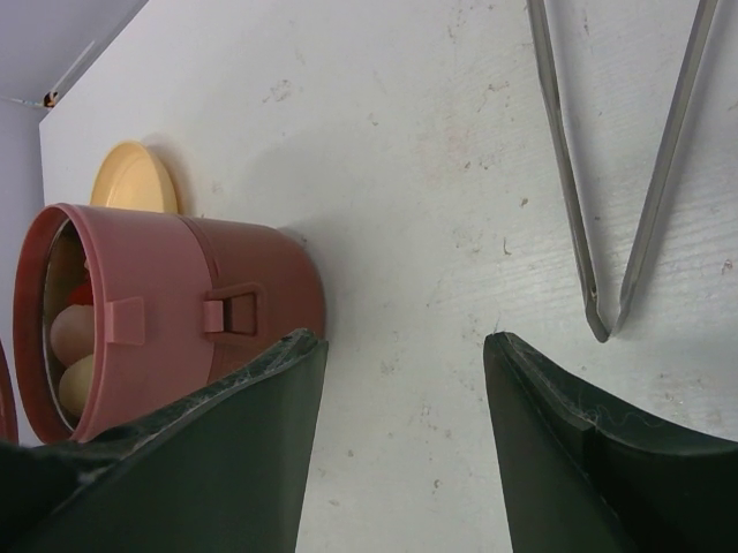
Input: How much deeper does the spot at (295, 294) sit in the image than the spot at (143, 281) (inches)?
Output: Approx. 3.1 in.
Input: How much deeper does the spot at (324, 479) sit in the image than the spot at (702, 209) (inches)?
Output: Approx. 6.7 in.
Input: How much deeper does the spot at (514, 495) sit in the image than the spot at (563, 516) (inches)?
Output: Approx. 1.3 in.
Input: Depth reading at the spot at (287, 295) (inches)?
Output: Approx. 13.7 in.
Input: How far off is the spot at (295, 294) from the spot at (324, 479) (inches)?
Output: Approx. 5.8 in.
